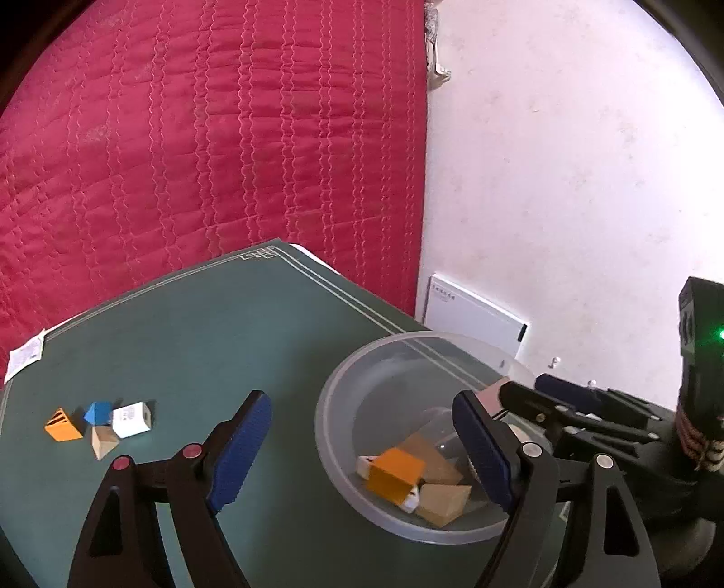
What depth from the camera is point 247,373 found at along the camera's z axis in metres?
0.300

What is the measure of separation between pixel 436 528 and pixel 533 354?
2.486ft

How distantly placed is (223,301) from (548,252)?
30.49 inches

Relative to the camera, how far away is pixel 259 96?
0.443m

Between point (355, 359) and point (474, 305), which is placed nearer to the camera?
point (355, 359)

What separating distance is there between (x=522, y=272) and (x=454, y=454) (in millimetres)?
672

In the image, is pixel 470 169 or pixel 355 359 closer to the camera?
pixel 355 359

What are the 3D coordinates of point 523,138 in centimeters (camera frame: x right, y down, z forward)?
(43.4, -48.4, 55.0)

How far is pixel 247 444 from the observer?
8.4cm

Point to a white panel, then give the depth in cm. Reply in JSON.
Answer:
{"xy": [471, 317], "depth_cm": 91.2}

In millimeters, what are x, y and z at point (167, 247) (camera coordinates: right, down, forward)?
(-427, -152, 485)

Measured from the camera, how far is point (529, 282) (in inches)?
27.73

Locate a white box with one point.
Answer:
(132, 419)

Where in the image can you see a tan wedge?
(103, 442)

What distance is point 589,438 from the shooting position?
83 millimetres

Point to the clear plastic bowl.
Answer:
(389, 385)

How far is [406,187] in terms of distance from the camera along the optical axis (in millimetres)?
815

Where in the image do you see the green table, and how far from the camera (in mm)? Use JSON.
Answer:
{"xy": [204, 339], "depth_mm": 342}

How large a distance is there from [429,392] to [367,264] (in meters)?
0.619

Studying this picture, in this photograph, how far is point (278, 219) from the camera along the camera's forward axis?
624mm

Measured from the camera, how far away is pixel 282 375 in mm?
302

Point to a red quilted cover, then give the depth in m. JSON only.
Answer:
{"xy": [204, 158], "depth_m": 0.447}
